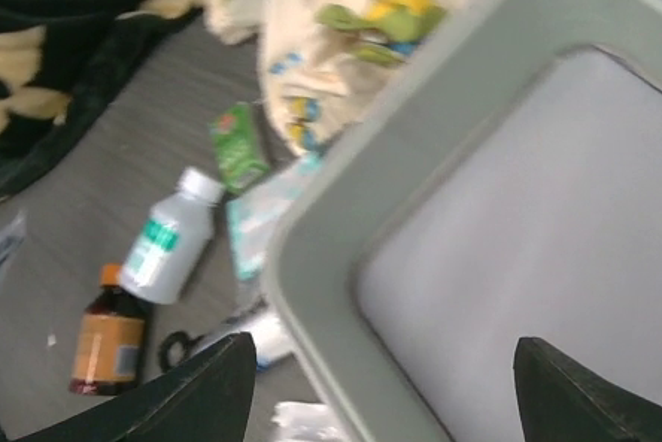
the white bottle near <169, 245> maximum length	0.099 m.
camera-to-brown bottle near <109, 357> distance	0.432 m.
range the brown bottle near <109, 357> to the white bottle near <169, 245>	0.097 m.
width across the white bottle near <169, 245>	0.042 m.
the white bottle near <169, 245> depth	0.417 m.
